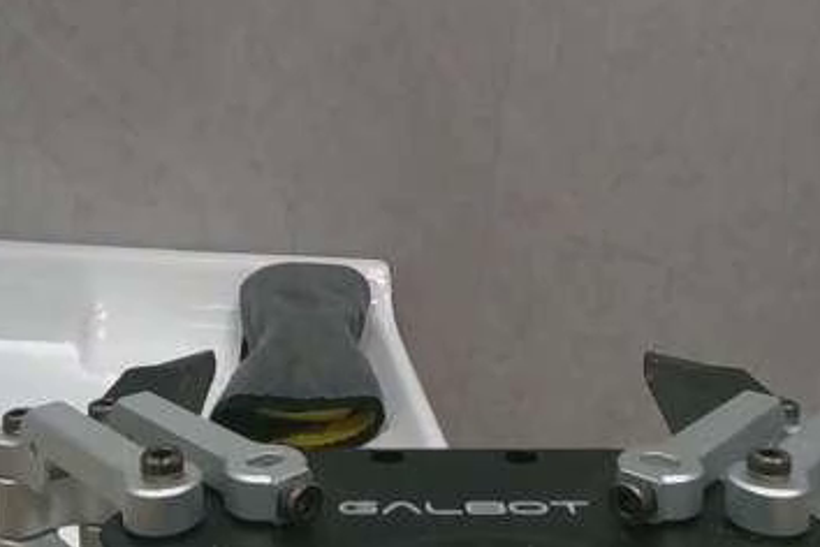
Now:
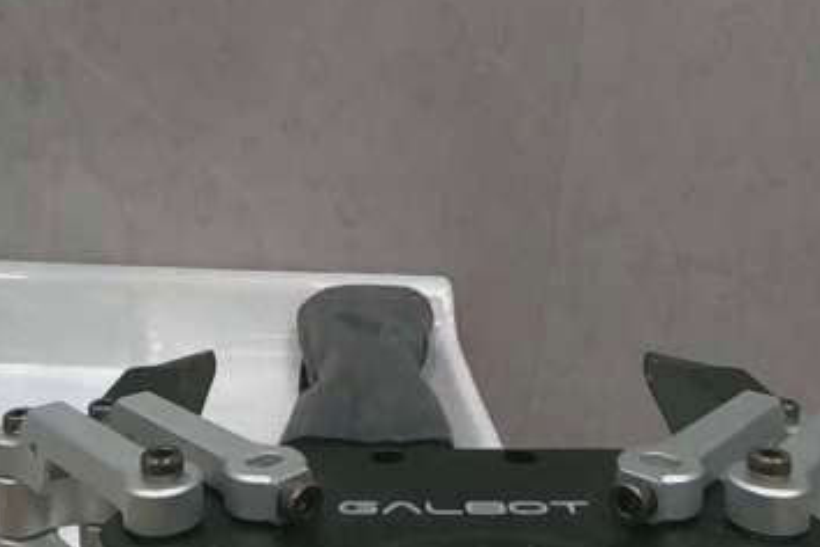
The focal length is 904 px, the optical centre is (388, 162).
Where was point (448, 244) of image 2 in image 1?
[385, 227]
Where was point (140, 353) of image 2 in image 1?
[88, 328]
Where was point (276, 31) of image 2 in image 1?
[224, 21]
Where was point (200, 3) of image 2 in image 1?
out of view
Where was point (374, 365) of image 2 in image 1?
[309, 333]
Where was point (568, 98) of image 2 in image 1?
[501, 91]
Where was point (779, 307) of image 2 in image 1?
[703, 297]
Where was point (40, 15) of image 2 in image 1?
out of view
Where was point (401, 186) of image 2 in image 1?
[342, 173]
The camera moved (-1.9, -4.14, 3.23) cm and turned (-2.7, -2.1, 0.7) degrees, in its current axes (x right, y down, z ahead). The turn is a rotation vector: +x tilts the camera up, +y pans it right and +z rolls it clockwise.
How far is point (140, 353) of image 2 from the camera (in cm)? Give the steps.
Match in image 1: (88, 328)
Lens distortion: small
With the camera's turn undone = (88, 328) rotated by (2.7, 2.1, -0.7) degrees = (128, 286)
Disparity in y = 286 − 353 = -67 px
Pixels from centre = 286 − 162 = 124 px
Depth = (focal length × move down − pixels from centre × move ahead) ÷ disparity = (904 × (-4.14) − 124 × 3.23) ÷ (-67) = (-3742.56 − 400.52) ÷ (-67) = -4143.08 ÷ (-67) = 61.8 cm
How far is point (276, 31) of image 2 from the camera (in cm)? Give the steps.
Match in image 1: (224, 21)
Lens distortion: small
With the camera's turn undone = (224, 21) rotated by (2.7, 2.1, -0.7) degrees = (255, -20)
Disparity in y = -20 − 31 = -51 px
Pixels from centre = -20 − 162 = -182 px
Depth = (focal length × move down − pixels from centre × move ahead) ÷ disparity = (904 × (-4.14) − (-182) × 3.23) ÷ (-51) = (-3742.56 − (-587.86)) ÷ (-51) = -3154.7 ÷ (-51) = 61.9 cm
